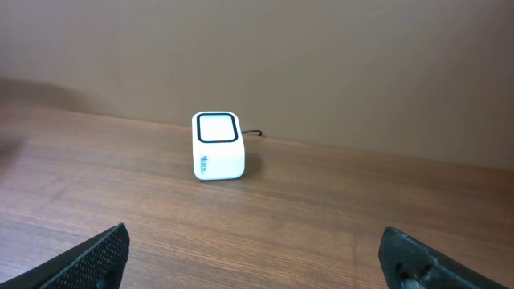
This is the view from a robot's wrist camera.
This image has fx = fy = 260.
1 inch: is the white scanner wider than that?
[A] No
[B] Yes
[B]
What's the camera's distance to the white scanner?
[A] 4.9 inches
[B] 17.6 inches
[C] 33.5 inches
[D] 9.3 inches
[B]
